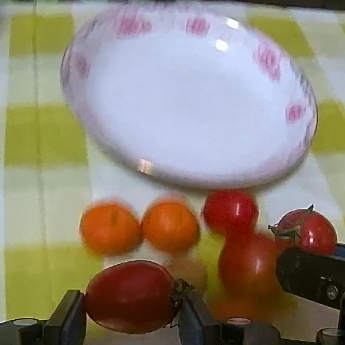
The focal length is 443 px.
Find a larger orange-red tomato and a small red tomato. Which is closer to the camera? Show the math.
Larger orange-red tomato: pixel (248, 266), depth ≈ 21.8 cm
Small red tomato: pixel (229, 211), depth ≈ 24.3 cm
Compare the depths: 21.8 < 24.3
Closer: larger orange-red tomato
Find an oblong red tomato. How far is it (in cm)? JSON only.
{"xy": [130, 296], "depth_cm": 14.3}
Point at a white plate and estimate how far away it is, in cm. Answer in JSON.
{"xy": [183, 98], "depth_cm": 31.6}
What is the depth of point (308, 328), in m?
0.23
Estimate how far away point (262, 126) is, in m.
0.31
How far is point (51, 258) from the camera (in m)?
0.24
